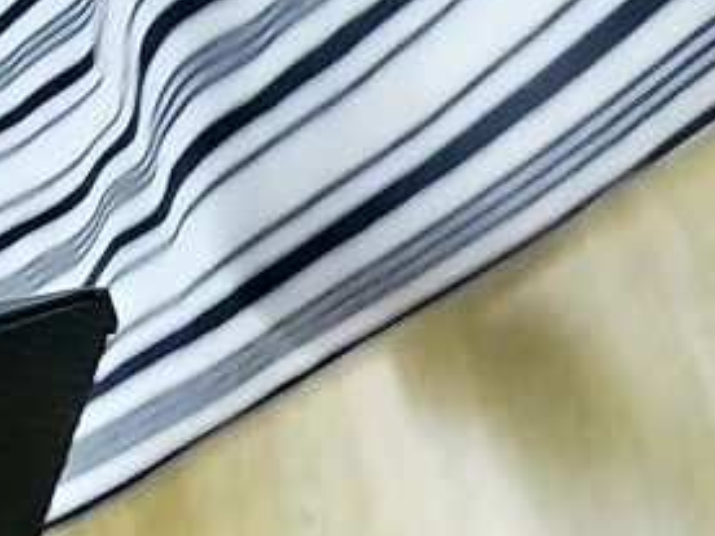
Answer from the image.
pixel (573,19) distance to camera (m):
0.110
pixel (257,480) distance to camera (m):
0.146
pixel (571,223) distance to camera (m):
0.117
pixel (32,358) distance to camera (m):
0.091
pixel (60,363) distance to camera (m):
0.097
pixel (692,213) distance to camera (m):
0.111
